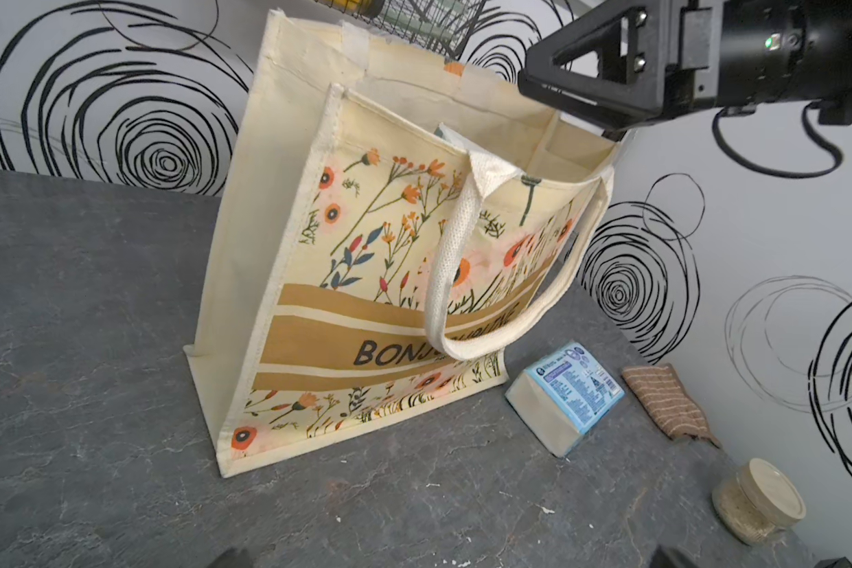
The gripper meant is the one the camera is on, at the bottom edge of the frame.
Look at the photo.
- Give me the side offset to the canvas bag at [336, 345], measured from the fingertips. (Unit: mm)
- Seen from the wrist camera, the canvas bag is offset from the fingertips by 87 mm left.
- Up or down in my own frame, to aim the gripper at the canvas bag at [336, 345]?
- In the gripper's frame, the vertical direction toward the canvas bag at [336, 345] is down.
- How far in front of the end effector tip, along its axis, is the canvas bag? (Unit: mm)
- Along where the gripper points, the separation between its tips and the canvas bag is 234 mm.
